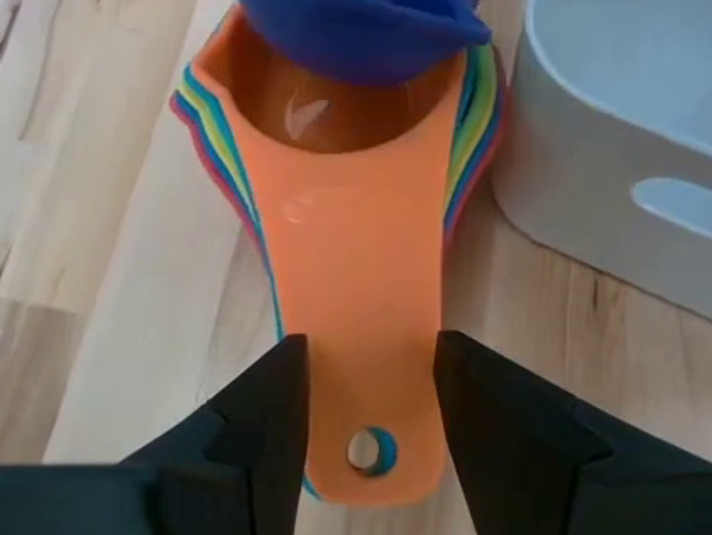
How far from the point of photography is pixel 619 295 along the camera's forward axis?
182 mm

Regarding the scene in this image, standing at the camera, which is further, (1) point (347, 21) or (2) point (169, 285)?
(2) point (169, 285)

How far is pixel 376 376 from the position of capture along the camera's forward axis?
4.41 inches

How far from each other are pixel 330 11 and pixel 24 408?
0.511 ft

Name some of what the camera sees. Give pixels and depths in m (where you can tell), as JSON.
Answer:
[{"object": "basket", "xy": [687, 139]}, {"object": "nested cups", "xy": [340, 173], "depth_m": 0.119}]

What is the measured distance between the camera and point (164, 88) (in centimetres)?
21.0

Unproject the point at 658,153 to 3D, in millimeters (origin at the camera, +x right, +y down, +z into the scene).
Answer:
(62, -24, 117)

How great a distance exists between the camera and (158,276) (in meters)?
0.186

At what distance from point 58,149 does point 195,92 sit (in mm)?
106

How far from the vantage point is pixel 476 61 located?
0.432 ft

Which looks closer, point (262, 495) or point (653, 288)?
point (262, 495)

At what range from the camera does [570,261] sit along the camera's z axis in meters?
0.186

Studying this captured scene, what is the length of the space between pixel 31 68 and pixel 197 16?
0.072 meters

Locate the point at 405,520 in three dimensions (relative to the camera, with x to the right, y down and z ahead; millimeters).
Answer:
(14, 74, 161)

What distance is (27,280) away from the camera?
0.610ft

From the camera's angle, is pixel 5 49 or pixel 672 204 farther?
pixel 5 49

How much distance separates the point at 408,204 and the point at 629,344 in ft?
0.334

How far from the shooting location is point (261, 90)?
0.135m
